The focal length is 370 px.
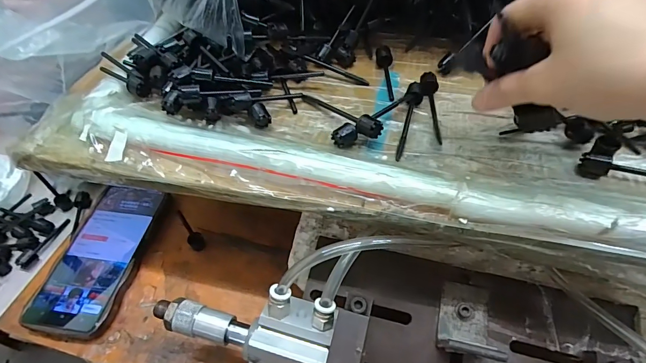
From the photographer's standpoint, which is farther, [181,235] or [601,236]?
[181,235]

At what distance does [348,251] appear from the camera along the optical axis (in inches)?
9.88

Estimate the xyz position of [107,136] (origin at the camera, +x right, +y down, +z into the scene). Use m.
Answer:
(-0.167, -0.035, 0.286)

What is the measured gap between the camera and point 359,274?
30.5cm

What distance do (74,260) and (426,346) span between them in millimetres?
337

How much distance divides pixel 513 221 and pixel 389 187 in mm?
78

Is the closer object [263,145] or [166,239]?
[263,145]

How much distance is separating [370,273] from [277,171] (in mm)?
121

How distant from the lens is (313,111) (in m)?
0.312

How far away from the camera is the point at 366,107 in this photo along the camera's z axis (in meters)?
0.312

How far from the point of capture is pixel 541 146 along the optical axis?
28.1 centimetres

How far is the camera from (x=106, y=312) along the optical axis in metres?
0.334

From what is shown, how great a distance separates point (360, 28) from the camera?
34.8cm

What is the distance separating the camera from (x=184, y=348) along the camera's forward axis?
322 mm

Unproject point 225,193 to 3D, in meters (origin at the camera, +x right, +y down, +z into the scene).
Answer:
(-0.070, 0.009, 0.266)

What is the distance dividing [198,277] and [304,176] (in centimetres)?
18.6

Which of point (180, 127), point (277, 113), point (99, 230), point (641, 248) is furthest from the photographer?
point (99, 230)

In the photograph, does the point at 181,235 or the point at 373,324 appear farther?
the point at 181,235

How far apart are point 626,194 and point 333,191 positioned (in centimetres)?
19.3

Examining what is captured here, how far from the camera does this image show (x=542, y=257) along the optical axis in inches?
9.07

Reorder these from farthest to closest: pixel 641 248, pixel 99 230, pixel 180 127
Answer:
pixel 99 230 → pixel 180 127 → pixel 641 248

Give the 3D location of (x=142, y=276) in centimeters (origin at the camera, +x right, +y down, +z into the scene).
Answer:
(-17.9, 9.4, 36.5)
